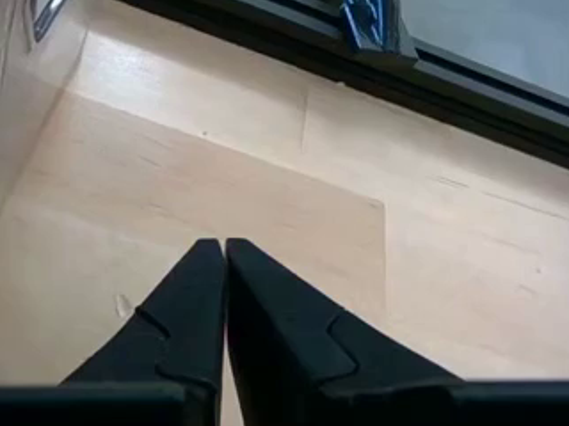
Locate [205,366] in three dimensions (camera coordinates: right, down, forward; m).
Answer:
(-0.009, 0.016, 0.062)

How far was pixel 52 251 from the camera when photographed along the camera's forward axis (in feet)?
0.491

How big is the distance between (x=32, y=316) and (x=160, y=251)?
0.040 meters

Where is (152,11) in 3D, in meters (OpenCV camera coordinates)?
(-0.050, -0.077, 0.211)

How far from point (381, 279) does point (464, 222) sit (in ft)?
0.158

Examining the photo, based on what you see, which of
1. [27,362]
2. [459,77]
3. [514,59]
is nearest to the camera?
[27,362]

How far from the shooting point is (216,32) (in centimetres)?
21.8

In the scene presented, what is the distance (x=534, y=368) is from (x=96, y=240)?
0.464 feet

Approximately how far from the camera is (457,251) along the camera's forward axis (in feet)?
0.699

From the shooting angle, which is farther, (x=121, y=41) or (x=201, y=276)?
(x=121, y=41)

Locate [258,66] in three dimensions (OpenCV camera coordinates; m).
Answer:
(-0.010, -0.057, 0.221)

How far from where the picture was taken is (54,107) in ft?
0.559

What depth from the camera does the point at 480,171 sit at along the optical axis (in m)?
0.241

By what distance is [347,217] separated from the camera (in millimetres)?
201

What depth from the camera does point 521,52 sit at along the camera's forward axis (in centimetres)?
199.8

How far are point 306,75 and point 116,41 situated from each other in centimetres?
7.6

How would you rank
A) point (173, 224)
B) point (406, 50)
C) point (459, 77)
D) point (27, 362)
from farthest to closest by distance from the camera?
point (459, 77), point (406, 50), point (173, 224), point (27, 362)

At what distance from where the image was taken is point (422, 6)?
1.925 m

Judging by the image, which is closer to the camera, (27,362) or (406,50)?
(27,362)

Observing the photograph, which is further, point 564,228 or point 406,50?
point 564,228

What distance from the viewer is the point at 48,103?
16.6 centimetres

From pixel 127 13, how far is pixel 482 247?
154 millimetres

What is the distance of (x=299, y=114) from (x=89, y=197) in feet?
0.290
